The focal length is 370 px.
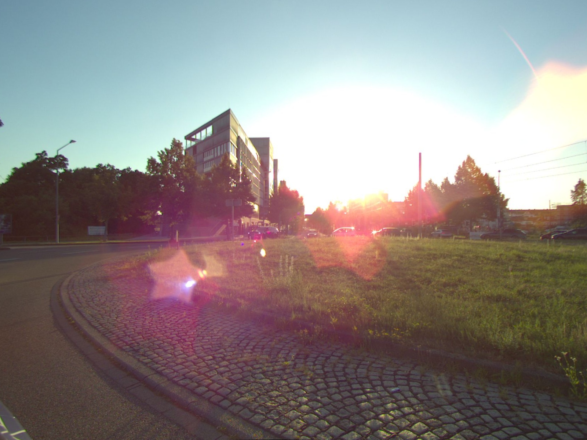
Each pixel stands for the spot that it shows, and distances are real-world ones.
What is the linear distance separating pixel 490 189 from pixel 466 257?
62.3 meters

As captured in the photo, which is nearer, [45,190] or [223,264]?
[223,264]

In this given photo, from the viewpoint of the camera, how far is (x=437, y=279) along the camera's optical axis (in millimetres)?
7786

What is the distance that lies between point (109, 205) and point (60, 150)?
7.84 m

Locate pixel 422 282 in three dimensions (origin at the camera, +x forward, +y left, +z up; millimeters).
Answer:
(7310, -2517, -1200)

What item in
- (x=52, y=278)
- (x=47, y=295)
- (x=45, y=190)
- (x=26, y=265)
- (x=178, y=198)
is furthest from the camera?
(x=45, y=190)

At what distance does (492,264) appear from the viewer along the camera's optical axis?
1047 centimetres

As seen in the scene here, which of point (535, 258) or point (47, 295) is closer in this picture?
point (47, 295)

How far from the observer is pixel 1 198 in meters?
51.5

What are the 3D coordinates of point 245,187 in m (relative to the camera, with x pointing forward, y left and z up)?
(55.49, 7.36, 4.75)

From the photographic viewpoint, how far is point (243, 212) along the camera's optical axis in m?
53.0

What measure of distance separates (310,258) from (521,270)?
609 centimetres

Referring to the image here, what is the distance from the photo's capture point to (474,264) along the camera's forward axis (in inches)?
414

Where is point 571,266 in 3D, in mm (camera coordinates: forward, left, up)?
(9882, -7245, -1165)

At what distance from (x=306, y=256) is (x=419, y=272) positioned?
16.7 ft

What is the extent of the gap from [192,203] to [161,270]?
39.1m

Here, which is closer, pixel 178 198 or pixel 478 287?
pixel 478 287

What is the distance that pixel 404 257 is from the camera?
1227 centimetres

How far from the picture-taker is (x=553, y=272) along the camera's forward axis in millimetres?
8552

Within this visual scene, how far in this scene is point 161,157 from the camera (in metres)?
49.2

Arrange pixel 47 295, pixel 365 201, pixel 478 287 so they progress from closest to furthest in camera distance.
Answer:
1. pixel 478 287
2. pixel 47 295
3. pixel 365 201

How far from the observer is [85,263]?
14.8m

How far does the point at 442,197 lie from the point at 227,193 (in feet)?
141
